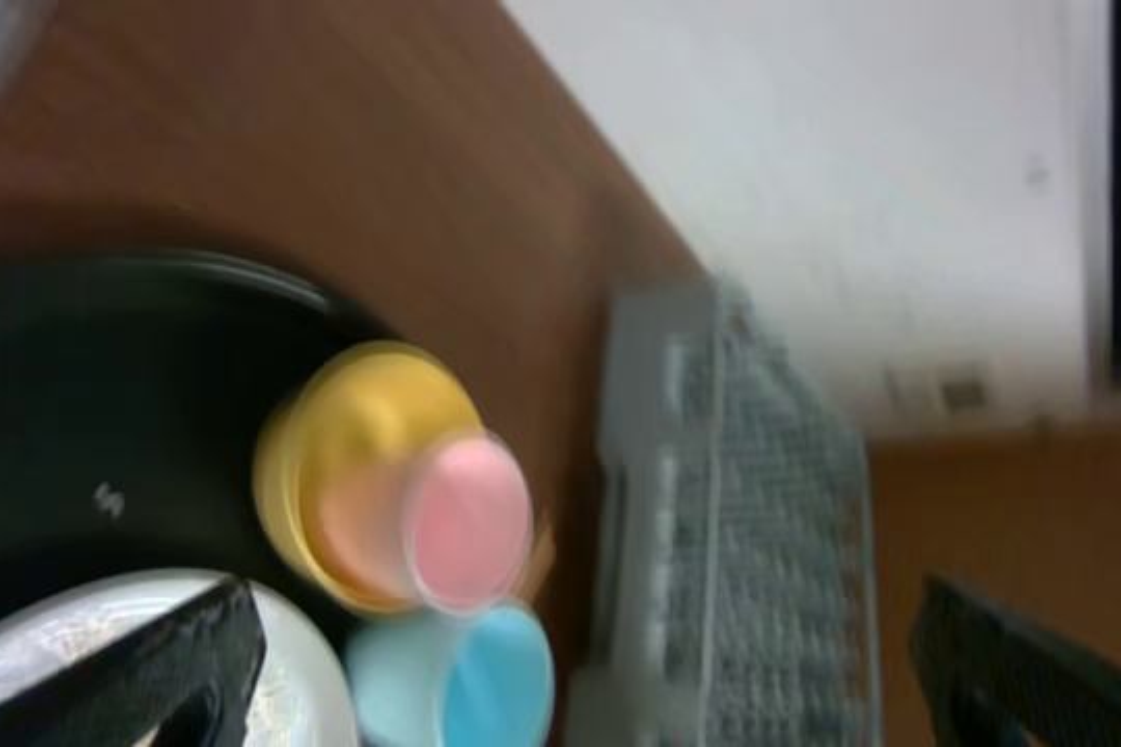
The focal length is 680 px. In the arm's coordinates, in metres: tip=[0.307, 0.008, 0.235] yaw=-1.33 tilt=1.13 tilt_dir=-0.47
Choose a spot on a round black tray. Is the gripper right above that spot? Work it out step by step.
Round black tray: pixel (117, 362)
Going straight down, the gripper lands at: (14, 585)
Gap right in the image ≈ 0.015 m
Gap up in the image ≈ 0.085 m
Image right, in the arm's axes = (cos(yaw), sin(yaw)) = (cos(-1.33), sin(-1.33)) = (0.238, -0.971)
Image up, in the arm's axes = (-sin(yaw), cos(yaw)) = (0.971, 0.238)
Move = gap right × image right + gap up × image up = 0.015 × (0.238, -0.971) + 0.085 × (0.971, 0.238) = (0.086, 0.006) m
Goal = tip + move = (0.307, 0.008) + (0.086, 0.006) = (0.393, 0.014) m
Distance to move = √(0.086² + 0.006²) = 0.086 m
Lined up (within 0.02 m)? 0.086 ≥ 0.02, so no
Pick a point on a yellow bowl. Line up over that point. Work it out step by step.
Yellow bowl: pixel (374, 407)
Going straight down, the gripper lands at: (14, 585)
Gap right in the image ≈ 0.123 m
Gap up in the image ≈ 0.087 m
Image right, in the arm's axes = (cos(yaw), sin(yaw)) = (cos(-1.33), sin(-1.33)) = (0.238, -0.971)
Image up, in the arm's axes = (-sin(yaw), cos(yaw)) = (0.971, 0.238)
Move = gap right × image right + gap up × image up = 0.123 × (0.238, -0.971) + 0.087 × (0.971, 0.238) = (0.114, -0.099) m
Goal = tip + move = (0.307, 0.008) + (0.114, -0.099) = (0.421, -0.091) m
Distance to move = √(0.114² + (-0.099)²) = 0.151 m
Lined up before moving (within 0.02 m)? 0.151 ≥ 0.02, so no
